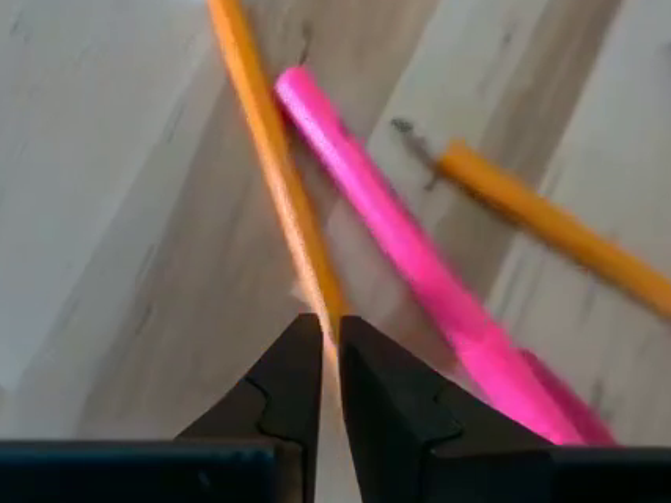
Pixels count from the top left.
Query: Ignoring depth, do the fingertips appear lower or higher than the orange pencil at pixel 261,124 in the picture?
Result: Lower
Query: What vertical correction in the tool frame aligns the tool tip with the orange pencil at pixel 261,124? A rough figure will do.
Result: Up 4 centimetres
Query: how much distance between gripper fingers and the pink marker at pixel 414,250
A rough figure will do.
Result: 3 centimetres
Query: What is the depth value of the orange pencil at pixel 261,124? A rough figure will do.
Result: 12 centimetres
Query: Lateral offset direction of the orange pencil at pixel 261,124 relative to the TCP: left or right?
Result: Left
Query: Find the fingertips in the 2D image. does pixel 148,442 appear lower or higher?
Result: Lower
